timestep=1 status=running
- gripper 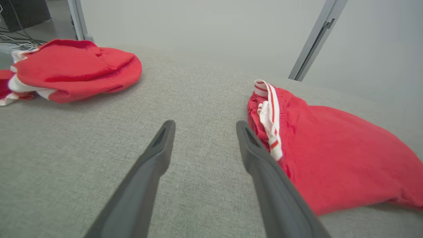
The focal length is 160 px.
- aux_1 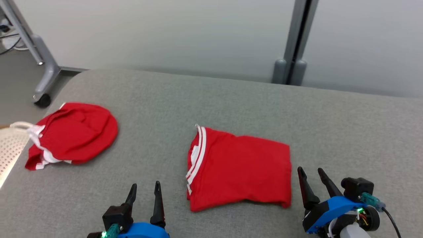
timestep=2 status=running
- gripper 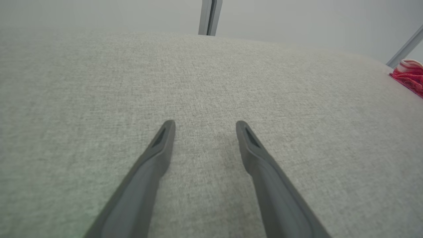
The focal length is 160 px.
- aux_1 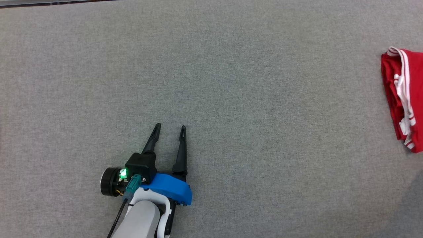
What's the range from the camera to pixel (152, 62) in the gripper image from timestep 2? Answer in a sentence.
Looking through the camera, pixel (152, 62) in the gripper image from timestep 2 is about 6.4 inches away.
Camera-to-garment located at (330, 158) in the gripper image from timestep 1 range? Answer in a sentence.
The garment located at (330, 158) in the gripper image from timestep 1 appears at a camera distance of 6.9 inches.
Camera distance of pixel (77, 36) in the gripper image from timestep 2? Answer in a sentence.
From the lens, pixel (77, 36) in the gripper image from timestep 2 is about 7.4 inches away.
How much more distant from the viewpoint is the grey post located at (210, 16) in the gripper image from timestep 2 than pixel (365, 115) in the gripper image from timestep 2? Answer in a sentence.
Compared with pixel (365, 115) in the gripper image from timestep 2, the grey post located at (210, 16) in the gripper image from timestep 2 is farther from the lens by 14.9 inches.
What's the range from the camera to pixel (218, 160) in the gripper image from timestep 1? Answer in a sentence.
The picture puts pixel (218, 160) in the gripper image from timestep 1 at a depth of 7.1 inches.
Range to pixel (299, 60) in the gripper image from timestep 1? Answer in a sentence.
The range from the camera to pixel (299, 60) in the gripper image from timestep 1 is 25.7 inches.
